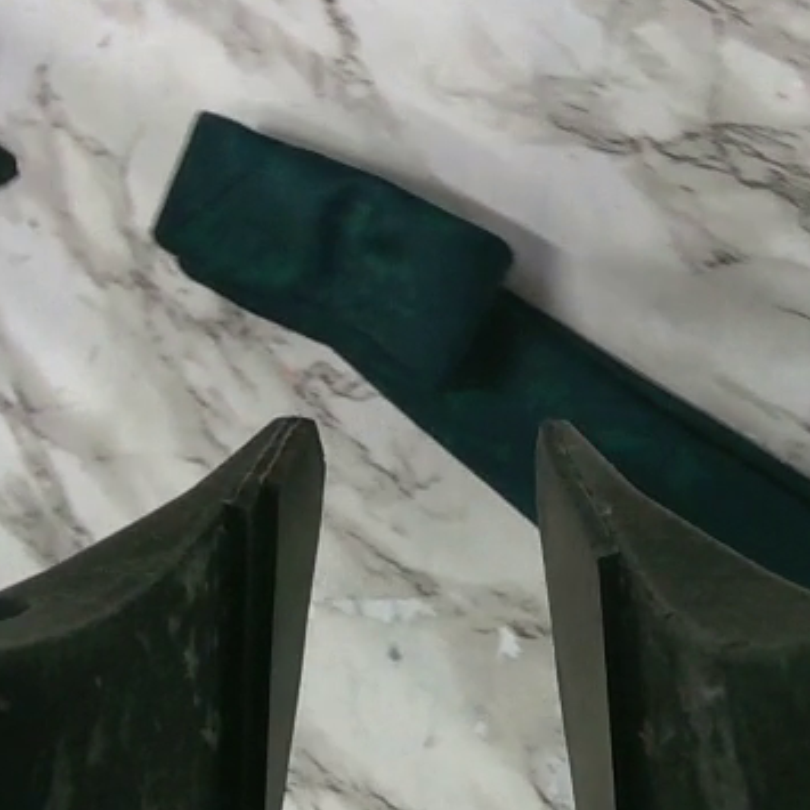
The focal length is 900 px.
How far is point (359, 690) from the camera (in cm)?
25.7
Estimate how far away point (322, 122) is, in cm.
23.5
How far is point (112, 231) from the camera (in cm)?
29.2
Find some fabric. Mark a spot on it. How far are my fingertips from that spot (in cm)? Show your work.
Where the fingertips would meet: pixel (423, 441), depth: about 14.9 cm
Fabric: pixel (297, 236), depth: about 19.4 cm
Forward = object depth - fingertip depth = 19.4 - 14.9 = 4.5 cm
Right of the fingertips: about -2.9 cm
Down from the fingertips: about -3.8 cm
Total distance = sqrt(forward^2 + right^2 + down^2) = sqrt(4.5^2 + (-2.9)^2 + (-3.8)^2) = 6.6 cm
